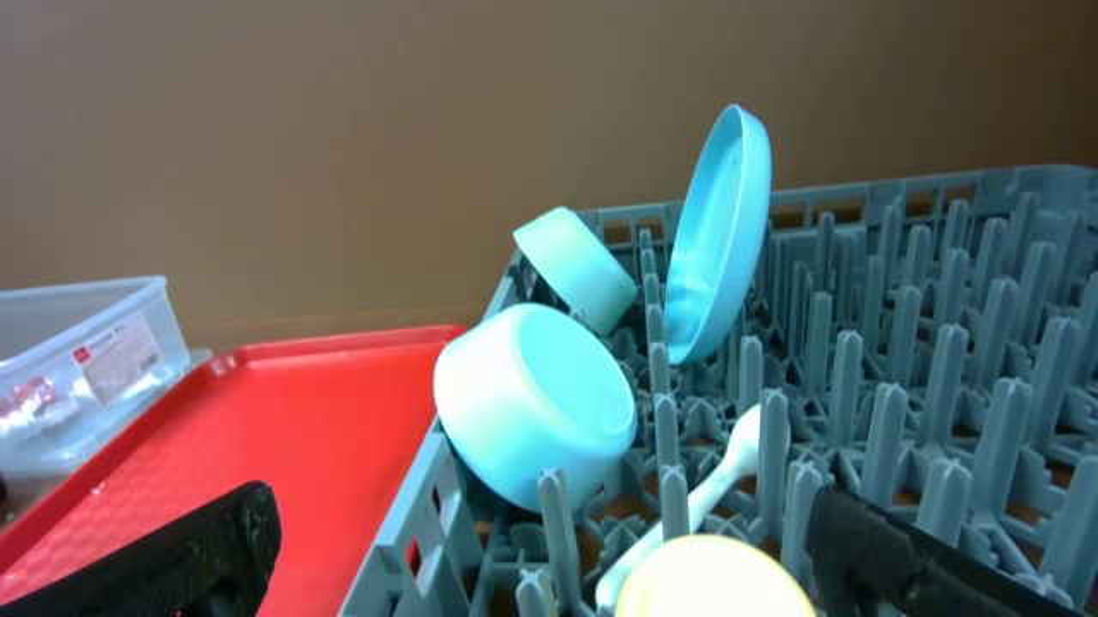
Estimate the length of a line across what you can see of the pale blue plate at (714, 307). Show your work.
True size ≈ 15.9 cm
Edges: (688, 361), (750, 115)
Size in pixels = √((750 - 688)² + (361 - 115)²) = 254 px
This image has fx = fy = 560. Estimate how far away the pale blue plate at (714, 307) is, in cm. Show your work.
Depth = focal length · true size / size in pixels = 560 · 15.9 / 254 = 35.1 cm
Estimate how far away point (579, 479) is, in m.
0.275
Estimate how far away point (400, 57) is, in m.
0.548
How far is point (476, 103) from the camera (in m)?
0.558
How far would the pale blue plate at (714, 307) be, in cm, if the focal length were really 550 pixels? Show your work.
Depth = focal length · true size / size in pixels = 550 · 15.9 / 254 = 34.4 cm
